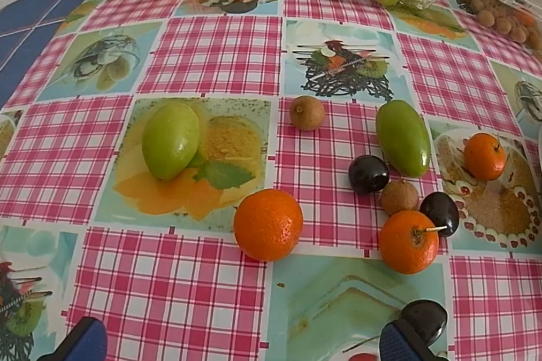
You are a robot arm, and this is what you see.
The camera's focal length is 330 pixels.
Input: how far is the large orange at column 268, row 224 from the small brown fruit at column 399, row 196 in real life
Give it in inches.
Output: 3.3 inches
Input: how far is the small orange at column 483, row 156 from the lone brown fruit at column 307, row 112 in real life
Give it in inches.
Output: 5.3 inches
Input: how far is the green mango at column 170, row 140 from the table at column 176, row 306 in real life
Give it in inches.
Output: 4.0 inches
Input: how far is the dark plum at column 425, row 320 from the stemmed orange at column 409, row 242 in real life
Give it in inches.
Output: 1.7 inches
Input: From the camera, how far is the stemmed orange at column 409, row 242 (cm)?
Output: 16.0 centimeters
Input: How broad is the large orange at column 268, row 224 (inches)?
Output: 1.5 inches
